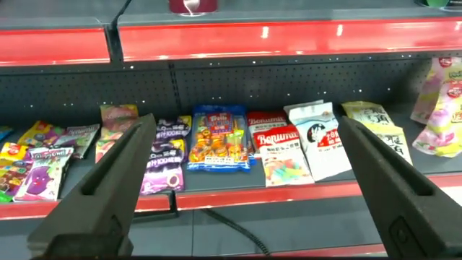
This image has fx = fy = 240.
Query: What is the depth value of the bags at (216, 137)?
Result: ~661 millimeters
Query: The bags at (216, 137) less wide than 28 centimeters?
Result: yes
